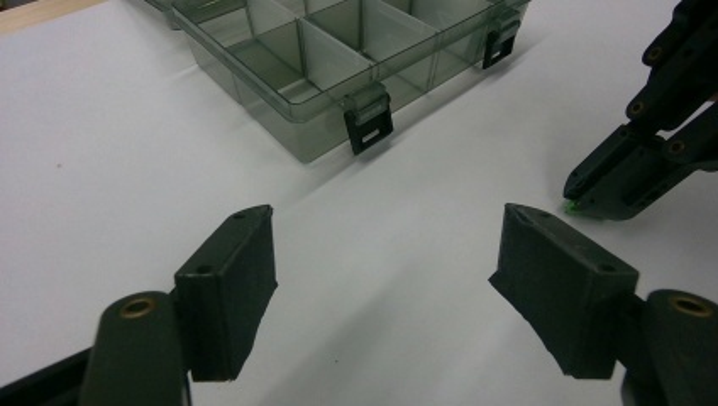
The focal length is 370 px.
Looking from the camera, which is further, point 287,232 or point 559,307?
point 287,232

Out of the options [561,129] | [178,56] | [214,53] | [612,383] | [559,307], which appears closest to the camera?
[559,307]

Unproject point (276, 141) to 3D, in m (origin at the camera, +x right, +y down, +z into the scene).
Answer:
(-0.046, -0.036, 0.209)

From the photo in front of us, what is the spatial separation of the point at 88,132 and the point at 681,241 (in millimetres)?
318

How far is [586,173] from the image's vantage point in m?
0.169

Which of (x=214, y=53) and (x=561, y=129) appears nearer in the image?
(x=214, y=53)

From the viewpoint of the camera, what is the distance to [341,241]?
17.1cm

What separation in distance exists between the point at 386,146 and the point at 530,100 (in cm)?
10.3

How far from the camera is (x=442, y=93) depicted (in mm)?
235

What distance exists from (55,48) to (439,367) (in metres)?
0.326

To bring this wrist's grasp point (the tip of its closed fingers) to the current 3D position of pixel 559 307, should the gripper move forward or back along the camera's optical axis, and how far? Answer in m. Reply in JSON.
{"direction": "back", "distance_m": 0.041}

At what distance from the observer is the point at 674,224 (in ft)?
0.586

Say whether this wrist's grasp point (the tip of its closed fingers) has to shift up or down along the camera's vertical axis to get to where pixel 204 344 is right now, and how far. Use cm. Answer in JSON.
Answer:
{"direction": "down", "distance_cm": 1.9}

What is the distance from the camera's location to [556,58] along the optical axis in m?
0.261

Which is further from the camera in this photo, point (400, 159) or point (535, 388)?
point (400, 159)

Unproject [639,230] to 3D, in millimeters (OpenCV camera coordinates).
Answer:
(136, 13, 176)

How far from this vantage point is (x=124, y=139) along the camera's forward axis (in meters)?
0.209

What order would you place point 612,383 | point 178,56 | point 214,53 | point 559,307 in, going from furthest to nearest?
point 178,56
point 214,53
point 612,383
point 559,307

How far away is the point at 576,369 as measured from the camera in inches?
2.74

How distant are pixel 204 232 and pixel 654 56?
209 millimetres

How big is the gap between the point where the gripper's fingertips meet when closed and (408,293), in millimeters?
54

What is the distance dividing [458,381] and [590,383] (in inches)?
1.95

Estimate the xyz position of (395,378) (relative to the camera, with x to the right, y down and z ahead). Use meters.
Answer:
(0.014, 0.065, 0.136)

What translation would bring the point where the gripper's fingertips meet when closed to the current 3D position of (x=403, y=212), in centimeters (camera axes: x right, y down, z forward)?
(1.3, -0.3, 6.7)

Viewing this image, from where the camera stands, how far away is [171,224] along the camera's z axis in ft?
0.576

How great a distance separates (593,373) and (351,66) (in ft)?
0.567

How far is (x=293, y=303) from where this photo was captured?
15.3 cm
